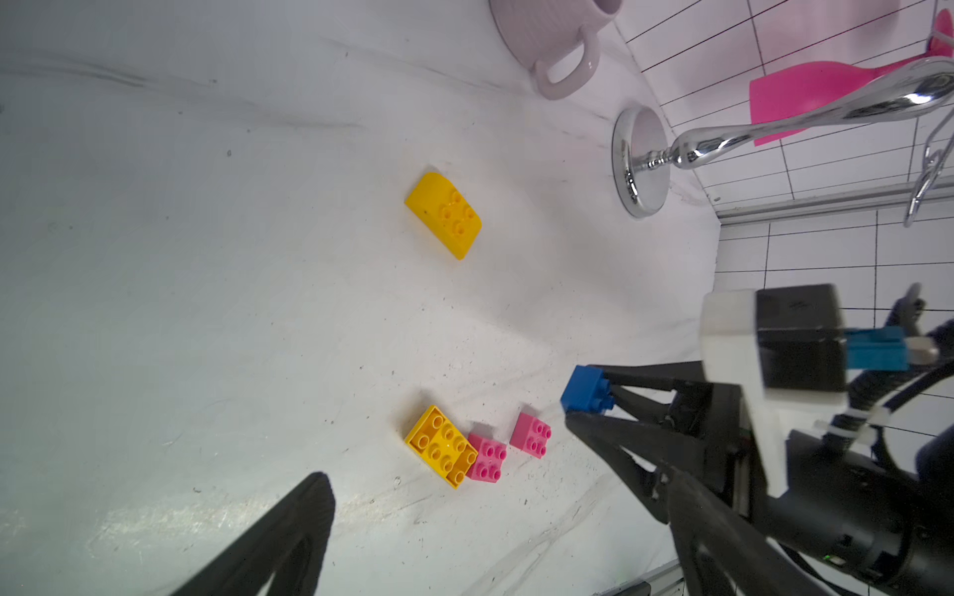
To touch the yellow lego brick near (435, 201), the robot must shift its gripper 4.4 cm left, 3.5 cm up and 19.8 cm forward.
In the photo, the pink square brick near (531, 435) is found to the right of the gripper.
The pink square brick near (531, 435) lies ahead of the gripper tips, along the gripper axis, by 18.2 cm.
